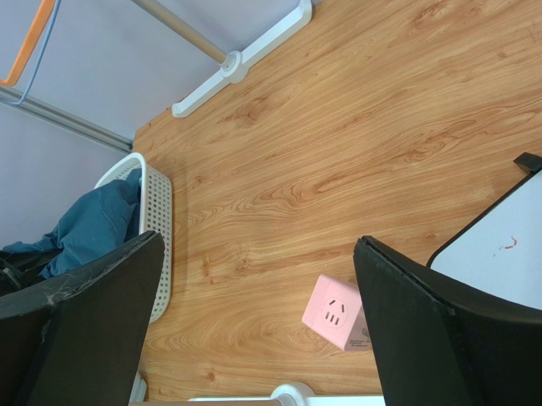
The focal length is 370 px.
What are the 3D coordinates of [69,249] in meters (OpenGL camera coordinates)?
(-0.355, -0.082, -0.624)

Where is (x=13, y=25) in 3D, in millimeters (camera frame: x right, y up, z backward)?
(-476, 329, -645)

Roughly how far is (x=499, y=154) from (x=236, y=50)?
20.53 inches

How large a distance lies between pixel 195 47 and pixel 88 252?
416mm

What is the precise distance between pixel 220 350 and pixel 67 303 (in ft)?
1.658

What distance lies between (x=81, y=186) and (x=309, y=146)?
638 millimetres

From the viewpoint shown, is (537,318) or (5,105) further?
(5,105)

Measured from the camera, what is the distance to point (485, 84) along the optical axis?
15.81 inches

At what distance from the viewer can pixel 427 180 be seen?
16.27 inches

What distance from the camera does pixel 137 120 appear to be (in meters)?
0.923

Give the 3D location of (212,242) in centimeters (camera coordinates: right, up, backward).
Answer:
(-10.2, -6.8, -62.5)

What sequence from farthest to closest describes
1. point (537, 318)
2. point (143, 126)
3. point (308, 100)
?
point (143, 126) > point (308, 100) > point (537, 318)

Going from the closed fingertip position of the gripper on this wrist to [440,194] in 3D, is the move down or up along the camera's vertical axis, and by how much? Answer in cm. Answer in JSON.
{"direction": "up", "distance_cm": 2.6}

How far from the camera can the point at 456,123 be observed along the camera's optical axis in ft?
1.347

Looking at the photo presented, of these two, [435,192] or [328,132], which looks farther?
[328,132]

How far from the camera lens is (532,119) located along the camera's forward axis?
363mm

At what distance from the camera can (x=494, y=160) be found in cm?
37.4

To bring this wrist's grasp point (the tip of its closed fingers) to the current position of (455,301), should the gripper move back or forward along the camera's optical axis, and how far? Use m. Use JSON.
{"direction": "back", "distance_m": 0.068}

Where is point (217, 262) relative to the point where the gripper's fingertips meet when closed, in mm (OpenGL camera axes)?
(-83, -82, -452)

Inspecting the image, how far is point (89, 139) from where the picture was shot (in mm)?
938

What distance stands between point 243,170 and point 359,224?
0.807 feet

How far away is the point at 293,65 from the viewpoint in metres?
0.620

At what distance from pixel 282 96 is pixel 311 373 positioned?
426 millimetres

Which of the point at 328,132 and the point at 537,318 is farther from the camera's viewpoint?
the point at 328,132

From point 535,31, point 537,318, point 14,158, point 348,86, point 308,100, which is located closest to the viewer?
point 537,318

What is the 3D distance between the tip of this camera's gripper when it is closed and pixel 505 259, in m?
0.238

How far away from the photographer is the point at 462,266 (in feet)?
1.055
